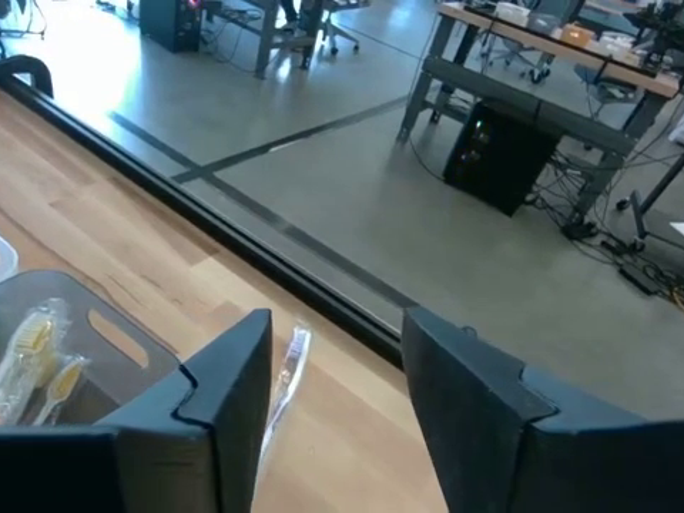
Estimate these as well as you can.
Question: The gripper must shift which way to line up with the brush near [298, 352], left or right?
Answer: Left

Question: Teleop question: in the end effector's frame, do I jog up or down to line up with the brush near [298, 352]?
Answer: Down

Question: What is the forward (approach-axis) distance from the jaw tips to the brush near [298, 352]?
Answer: 0.242 m

